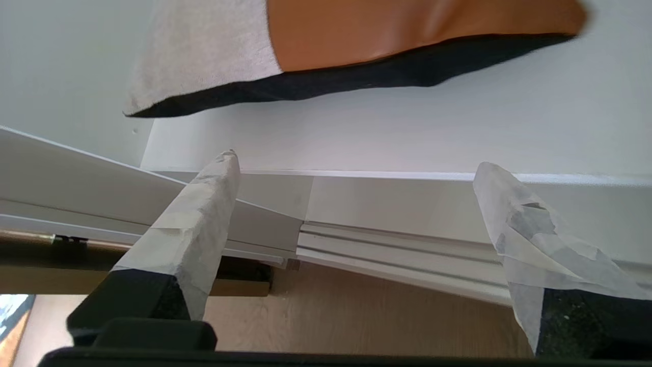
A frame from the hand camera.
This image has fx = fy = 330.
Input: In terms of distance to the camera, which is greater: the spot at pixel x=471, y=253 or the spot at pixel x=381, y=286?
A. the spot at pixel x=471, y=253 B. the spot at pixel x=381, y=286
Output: B.
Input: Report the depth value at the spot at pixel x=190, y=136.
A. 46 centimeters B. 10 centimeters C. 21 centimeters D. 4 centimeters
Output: A.
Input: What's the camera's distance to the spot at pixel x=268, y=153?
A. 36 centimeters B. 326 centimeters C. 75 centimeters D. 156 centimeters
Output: A.
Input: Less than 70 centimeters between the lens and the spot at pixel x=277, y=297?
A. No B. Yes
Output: A.
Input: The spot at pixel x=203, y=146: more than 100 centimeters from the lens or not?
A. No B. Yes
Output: A.
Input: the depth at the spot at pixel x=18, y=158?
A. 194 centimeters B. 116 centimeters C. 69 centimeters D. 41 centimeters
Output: D.
